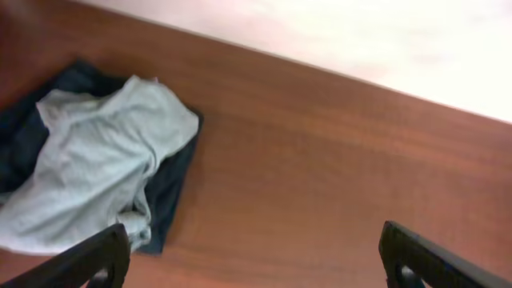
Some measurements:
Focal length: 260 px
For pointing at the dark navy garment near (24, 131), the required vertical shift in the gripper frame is down.
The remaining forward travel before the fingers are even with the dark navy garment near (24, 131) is 10.0 in.
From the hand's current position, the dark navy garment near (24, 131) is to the left.
